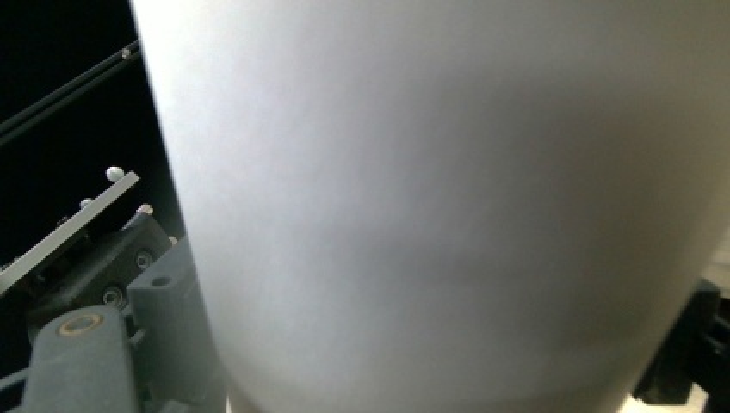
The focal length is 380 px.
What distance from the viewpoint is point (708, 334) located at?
0.215 feet

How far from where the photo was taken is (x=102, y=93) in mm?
941

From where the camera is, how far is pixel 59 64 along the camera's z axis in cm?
88.2

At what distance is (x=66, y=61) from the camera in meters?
0.890

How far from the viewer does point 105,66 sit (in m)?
0.945

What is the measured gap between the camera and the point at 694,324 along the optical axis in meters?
0.065

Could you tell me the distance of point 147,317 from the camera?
2.61 inches
